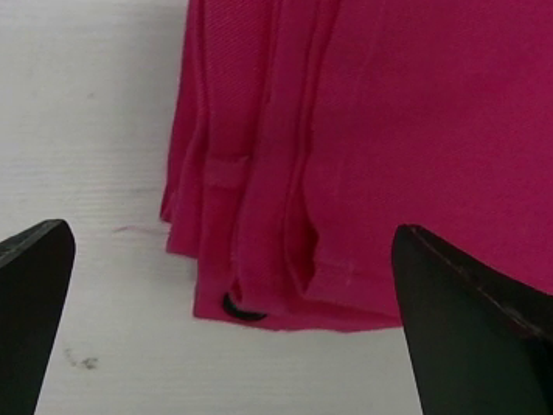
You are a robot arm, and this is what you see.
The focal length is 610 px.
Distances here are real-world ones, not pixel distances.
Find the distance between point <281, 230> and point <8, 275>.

14.0 centimeters

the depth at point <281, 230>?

24.3 centimeters

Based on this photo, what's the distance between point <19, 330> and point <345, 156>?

16.5 centimeters

